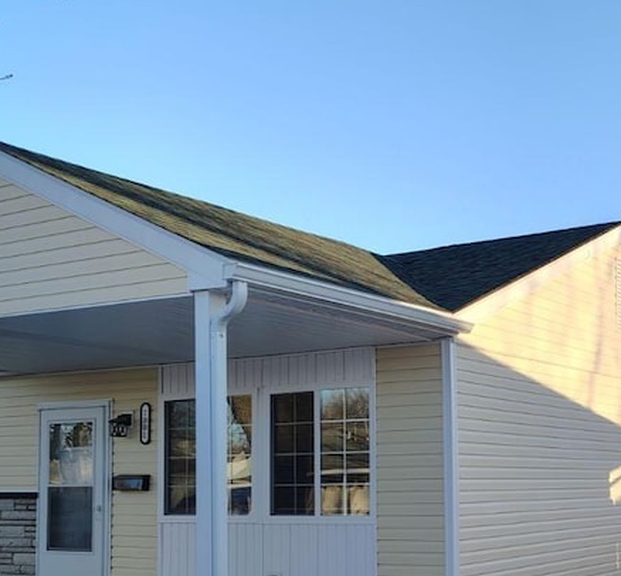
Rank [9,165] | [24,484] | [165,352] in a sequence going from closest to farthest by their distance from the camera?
[9,165], [165,352], [24,484]

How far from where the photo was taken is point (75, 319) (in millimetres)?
8586

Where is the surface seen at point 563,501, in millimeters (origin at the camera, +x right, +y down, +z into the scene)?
(2672, 2253, 11498)

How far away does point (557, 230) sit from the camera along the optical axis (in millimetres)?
13343

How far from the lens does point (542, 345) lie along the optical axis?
37.3 ft

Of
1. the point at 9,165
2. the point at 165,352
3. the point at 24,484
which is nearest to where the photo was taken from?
the point at 9,165

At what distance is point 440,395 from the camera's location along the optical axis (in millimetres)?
9619

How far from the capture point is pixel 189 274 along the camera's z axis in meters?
7.48

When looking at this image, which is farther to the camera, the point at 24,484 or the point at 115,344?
the point at 24,484

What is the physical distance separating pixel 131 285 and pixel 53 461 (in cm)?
510

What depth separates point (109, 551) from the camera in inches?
450

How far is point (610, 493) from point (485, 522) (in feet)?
10.8

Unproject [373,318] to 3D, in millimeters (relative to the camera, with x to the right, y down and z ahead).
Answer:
(498, 241, 8622)

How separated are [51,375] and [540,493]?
5.51 m

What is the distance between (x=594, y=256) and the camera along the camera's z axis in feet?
41.4

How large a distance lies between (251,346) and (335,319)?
1679 millimetres

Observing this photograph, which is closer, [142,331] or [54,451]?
[142,331]

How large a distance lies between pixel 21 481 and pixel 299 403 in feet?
12.8

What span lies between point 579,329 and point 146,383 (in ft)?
15.8

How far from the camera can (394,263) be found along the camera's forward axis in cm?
1296

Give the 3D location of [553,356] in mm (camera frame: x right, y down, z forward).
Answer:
(2588, 732, 11613)

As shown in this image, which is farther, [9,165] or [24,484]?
[24,484]

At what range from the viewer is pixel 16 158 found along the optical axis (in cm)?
856
